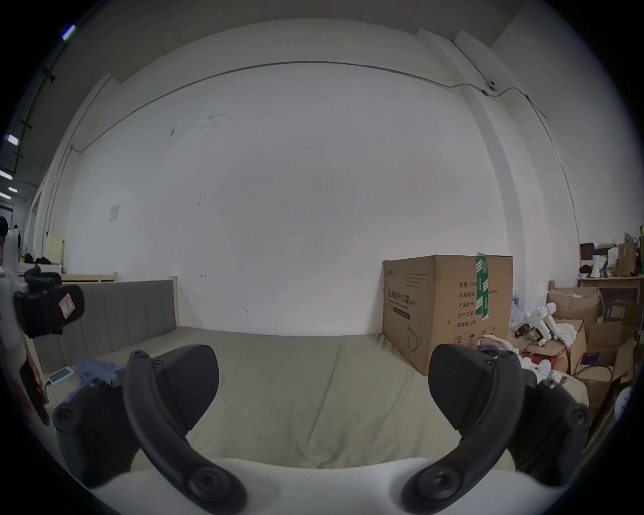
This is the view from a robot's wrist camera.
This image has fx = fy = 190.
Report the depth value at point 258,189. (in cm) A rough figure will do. About 125 cm.
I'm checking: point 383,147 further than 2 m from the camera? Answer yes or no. No.
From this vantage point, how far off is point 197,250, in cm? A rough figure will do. 121 cm or so.
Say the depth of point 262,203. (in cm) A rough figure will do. It's about 125 cm away.
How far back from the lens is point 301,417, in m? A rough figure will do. 0.42 m, roughly.
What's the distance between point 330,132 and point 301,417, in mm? Estimated: 1703 mm.
